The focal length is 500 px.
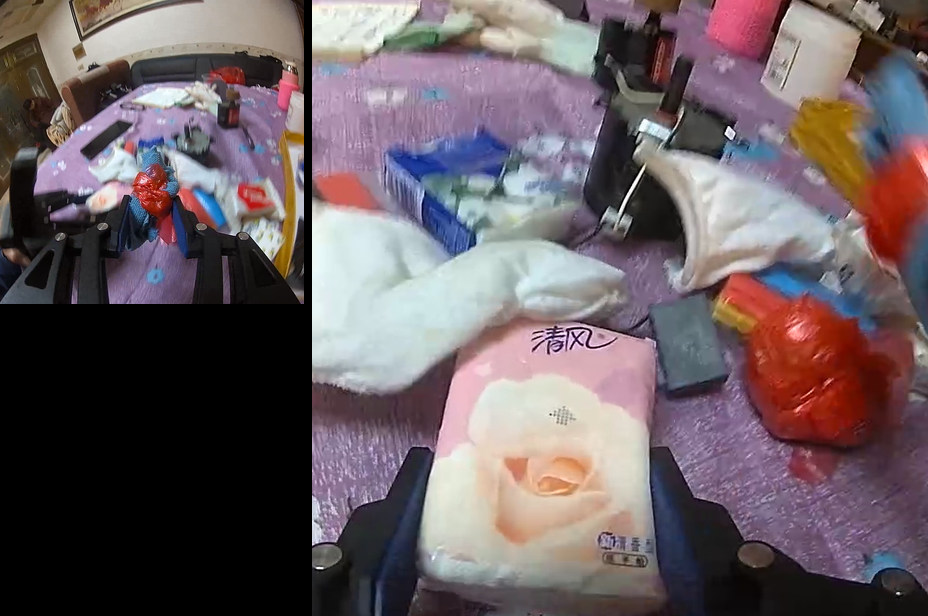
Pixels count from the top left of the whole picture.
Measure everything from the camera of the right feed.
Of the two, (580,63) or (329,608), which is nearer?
(329,608)

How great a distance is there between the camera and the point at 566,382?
124mm

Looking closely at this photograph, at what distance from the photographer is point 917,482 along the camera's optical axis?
7.04 inches

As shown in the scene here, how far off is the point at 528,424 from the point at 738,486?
0.271 feet

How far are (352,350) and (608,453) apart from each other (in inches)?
2.89

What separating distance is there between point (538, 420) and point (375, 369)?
4.6 centimetres

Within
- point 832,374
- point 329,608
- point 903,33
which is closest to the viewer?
point 329,608

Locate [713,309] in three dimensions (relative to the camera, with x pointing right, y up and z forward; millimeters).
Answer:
(38, -1, 199)

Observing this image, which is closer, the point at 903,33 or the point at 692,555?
the point at 692,555

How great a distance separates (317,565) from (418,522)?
0.093 ft

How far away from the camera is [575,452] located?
0.364ft

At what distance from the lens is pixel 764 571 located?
7.4 centimetres

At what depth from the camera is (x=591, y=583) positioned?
9.0 centimetres

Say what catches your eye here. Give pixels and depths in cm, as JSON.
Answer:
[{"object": "pink tissue pack", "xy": [542, 473], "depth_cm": 10.5}]

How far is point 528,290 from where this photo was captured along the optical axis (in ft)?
0.45

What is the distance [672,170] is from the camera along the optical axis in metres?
0.18

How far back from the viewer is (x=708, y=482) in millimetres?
154

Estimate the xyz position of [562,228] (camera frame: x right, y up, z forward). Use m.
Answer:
(-0.023, 0.033, 0.203)
